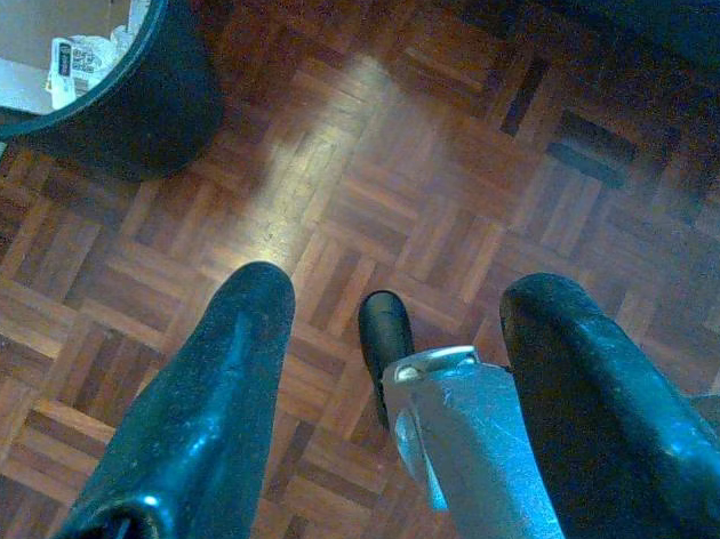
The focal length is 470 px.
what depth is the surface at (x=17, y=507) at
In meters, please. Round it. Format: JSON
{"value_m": 0.63}
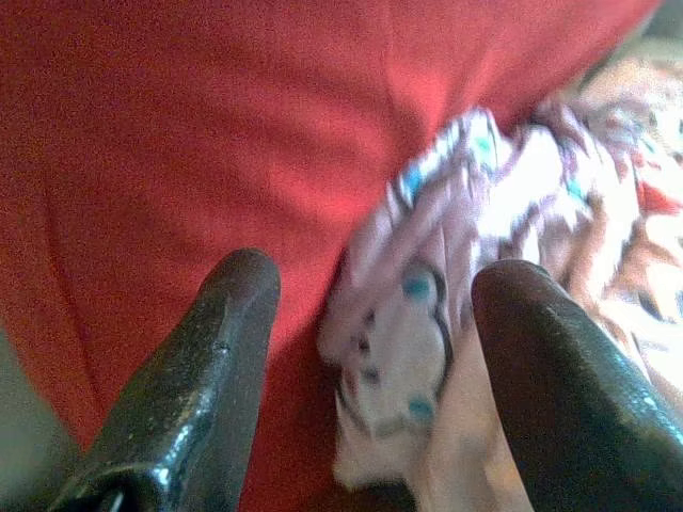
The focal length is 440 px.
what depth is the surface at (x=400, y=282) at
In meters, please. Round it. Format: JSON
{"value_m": 0.41}
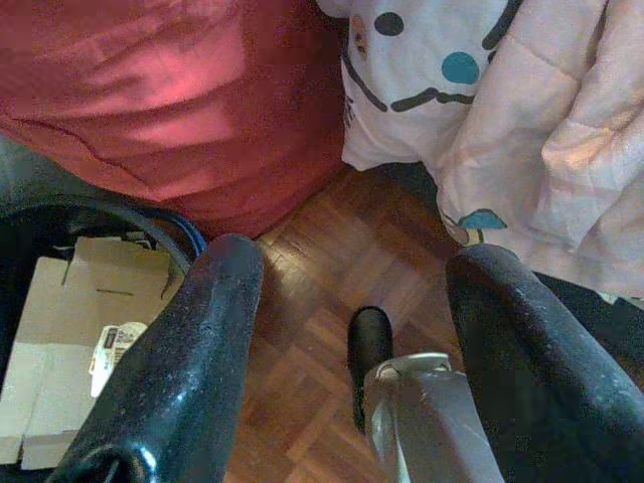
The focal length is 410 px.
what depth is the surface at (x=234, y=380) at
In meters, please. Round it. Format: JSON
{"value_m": 0.07}
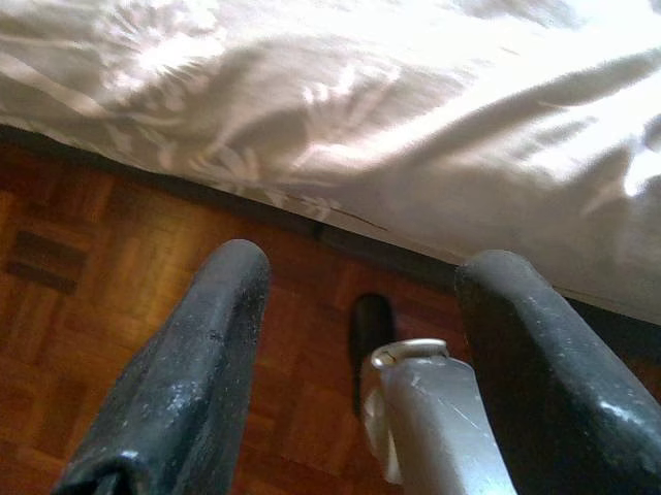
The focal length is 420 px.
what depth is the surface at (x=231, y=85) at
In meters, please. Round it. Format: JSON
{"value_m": 0.25}
